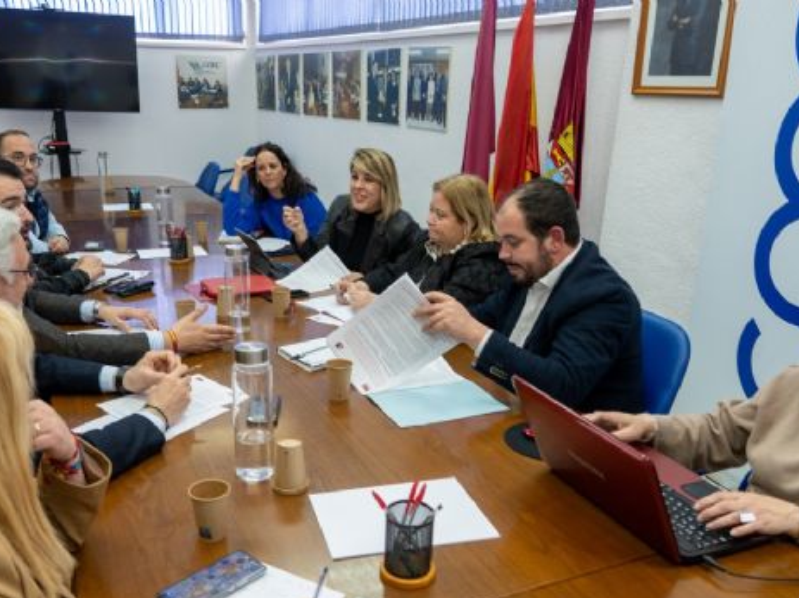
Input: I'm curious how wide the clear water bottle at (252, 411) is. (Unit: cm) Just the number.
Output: 6.8
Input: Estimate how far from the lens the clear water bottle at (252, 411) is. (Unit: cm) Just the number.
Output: 156.6
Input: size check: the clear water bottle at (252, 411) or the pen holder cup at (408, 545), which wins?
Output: clear water bottle
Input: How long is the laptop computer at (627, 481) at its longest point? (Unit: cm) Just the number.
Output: 38.4
